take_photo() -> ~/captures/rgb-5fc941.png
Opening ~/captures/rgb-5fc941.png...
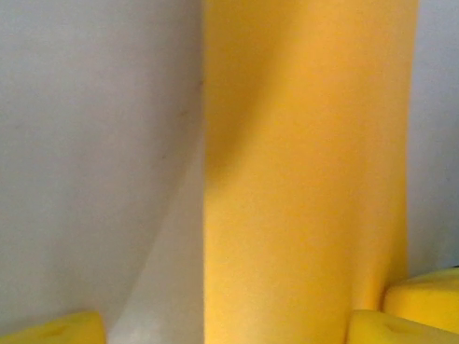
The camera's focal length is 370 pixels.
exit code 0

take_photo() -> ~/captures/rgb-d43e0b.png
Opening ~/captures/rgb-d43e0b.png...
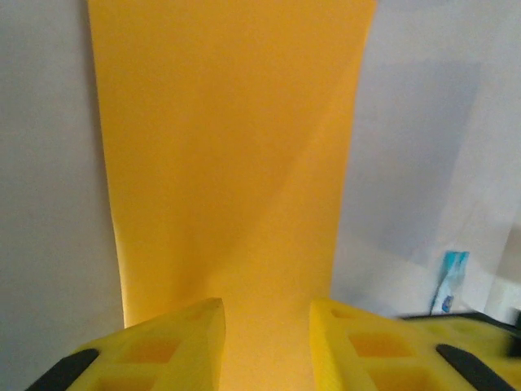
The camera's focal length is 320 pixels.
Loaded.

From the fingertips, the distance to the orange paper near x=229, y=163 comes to 4.6 centimeters.
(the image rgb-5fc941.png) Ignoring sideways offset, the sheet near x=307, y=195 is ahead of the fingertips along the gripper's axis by 3.4 centimeters.
